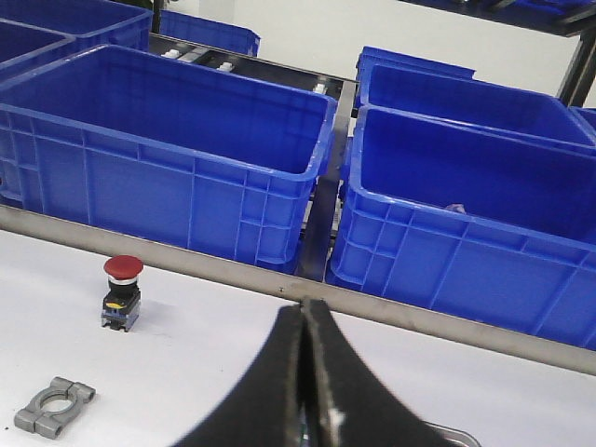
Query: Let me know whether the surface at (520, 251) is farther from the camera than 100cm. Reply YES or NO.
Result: NO
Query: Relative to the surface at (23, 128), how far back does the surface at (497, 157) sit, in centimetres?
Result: ~22.0cm
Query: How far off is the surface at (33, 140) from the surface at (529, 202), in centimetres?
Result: ~77.2cm
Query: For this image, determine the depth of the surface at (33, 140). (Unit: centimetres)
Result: ~56.8cm
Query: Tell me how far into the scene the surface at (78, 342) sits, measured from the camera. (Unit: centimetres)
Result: ~47.7cm
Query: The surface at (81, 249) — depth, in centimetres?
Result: ~63.2cm
